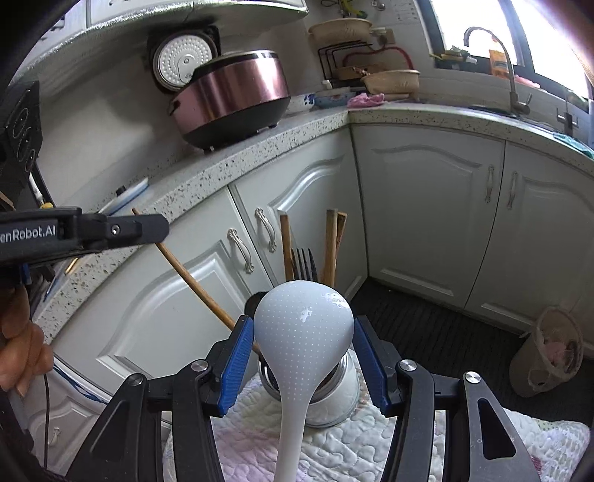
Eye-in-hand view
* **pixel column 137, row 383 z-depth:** 2.4 in.
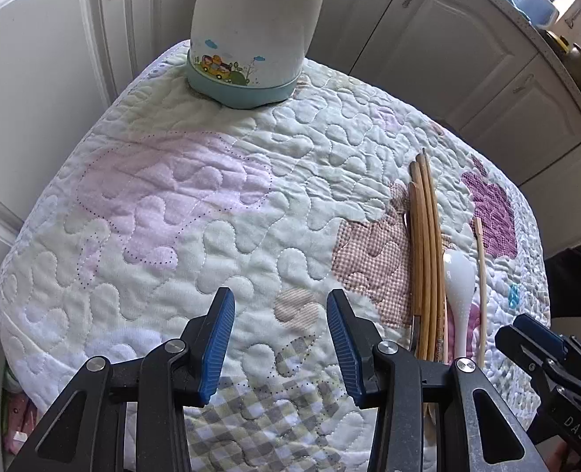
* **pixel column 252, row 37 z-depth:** 5.8 in.
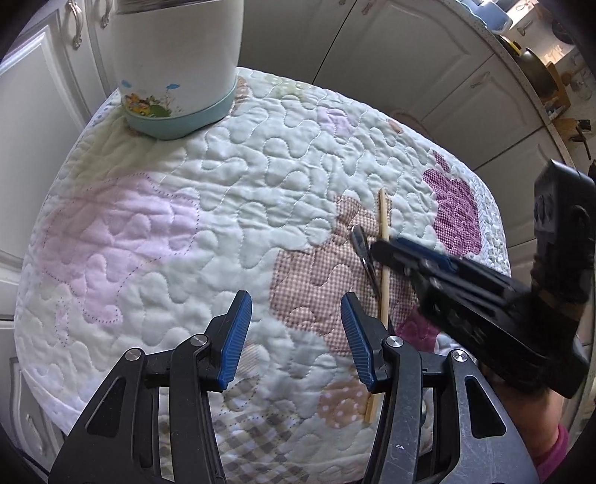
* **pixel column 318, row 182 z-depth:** 6.9 in.
